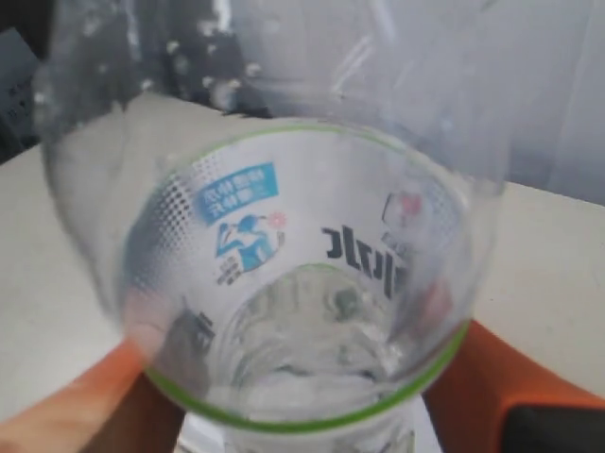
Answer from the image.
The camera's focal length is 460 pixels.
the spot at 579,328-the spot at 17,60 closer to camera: the spot at 579,328
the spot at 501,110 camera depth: 0.67 meters
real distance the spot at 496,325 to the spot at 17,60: 1.43 meters
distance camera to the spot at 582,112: 0.61 meters
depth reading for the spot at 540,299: 0.51 meters
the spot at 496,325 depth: 0.50 meters
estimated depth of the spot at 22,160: 0.87 meters
